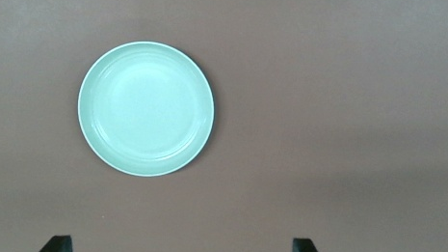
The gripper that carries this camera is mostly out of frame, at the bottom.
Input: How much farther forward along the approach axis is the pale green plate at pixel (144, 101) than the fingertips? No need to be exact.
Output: 16 inches ahead.
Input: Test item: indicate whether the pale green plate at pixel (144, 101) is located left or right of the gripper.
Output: Left, that's it.
